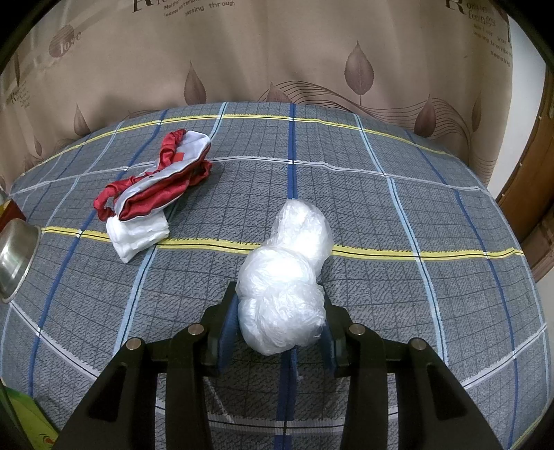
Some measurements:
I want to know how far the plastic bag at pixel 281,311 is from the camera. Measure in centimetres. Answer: Looks like 8.4 centimeters.
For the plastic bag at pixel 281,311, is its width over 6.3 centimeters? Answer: No.
